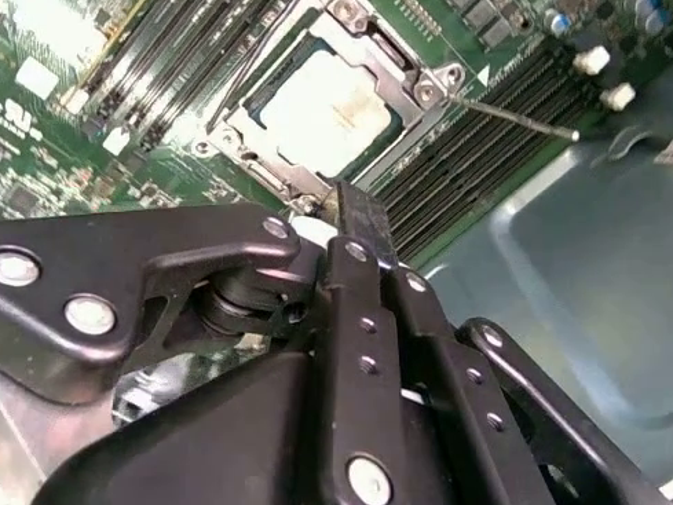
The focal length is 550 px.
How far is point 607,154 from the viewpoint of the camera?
0.23m

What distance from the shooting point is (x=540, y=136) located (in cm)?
24.2

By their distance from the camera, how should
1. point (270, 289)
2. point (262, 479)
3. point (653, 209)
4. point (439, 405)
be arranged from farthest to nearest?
1. point (653, 209)
2. point (270, 289)
3. point (439, 405)
4. point (262, 479)

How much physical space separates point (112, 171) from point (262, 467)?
201 millimetres

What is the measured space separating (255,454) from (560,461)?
0.205 feet

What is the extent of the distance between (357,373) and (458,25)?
0.18 m

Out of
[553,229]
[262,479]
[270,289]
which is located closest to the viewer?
[262,479]

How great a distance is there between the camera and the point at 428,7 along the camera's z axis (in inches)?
8.31

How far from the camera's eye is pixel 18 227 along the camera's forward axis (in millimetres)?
74

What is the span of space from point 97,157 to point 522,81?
0.18m

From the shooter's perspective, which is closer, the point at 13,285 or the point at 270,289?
the point at 13,285

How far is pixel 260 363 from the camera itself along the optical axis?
83 mm

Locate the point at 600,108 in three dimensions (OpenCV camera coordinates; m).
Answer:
(0.112, -0.061, 0.236)

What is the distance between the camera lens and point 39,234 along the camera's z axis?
75 mm

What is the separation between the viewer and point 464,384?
9.0cm

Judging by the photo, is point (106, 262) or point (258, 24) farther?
point (258, 24)

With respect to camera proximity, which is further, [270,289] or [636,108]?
[636,108]

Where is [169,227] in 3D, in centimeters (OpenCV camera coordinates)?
(-2.9, -0.4, 9.4)

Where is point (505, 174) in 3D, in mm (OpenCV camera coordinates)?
(76, -35, 251)

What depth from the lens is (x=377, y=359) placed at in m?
0.09

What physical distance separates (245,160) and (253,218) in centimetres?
12.5

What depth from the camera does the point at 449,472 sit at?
80mm

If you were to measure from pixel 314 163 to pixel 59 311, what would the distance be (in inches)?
6.87
